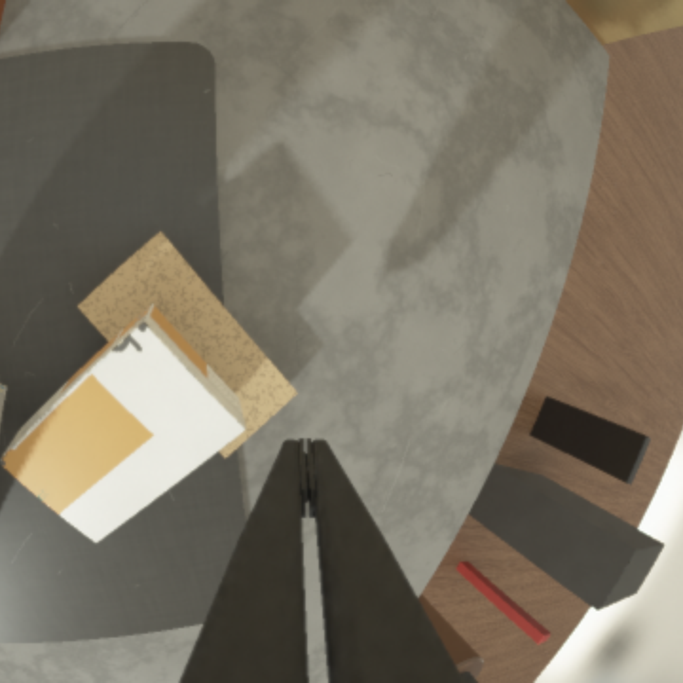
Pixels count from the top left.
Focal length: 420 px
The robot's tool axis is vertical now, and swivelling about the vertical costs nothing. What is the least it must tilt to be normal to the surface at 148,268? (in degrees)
0 degrees
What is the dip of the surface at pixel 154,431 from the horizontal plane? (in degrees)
9 degrees
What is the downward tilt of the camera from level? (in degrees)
61 degrees
